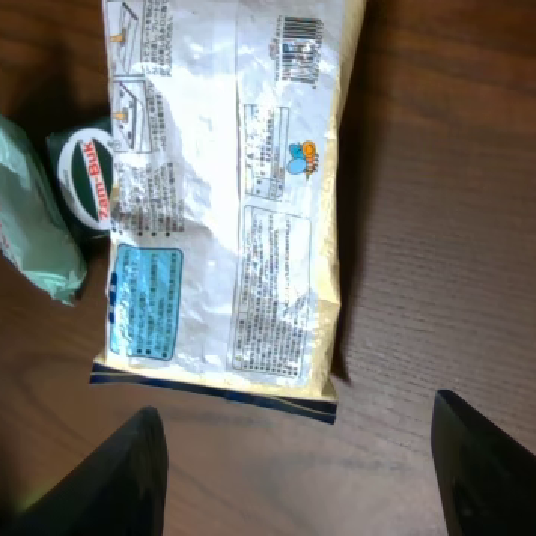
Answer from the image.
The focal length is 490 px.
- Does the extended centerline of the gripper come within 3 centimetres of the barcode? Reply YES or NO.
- NO
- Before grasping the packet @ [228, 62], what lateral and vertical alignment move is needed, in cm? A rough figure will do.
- Jog 2 centimetres to the left and 6 centimetres up.
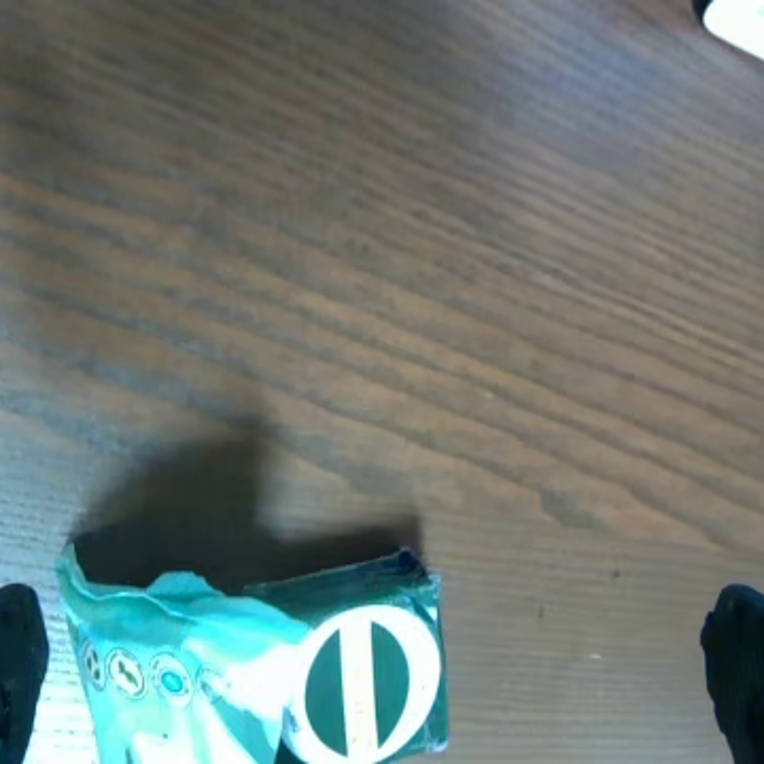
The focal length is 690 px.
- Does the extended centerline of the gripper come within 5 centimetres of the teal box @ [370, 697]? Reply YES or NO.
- NO
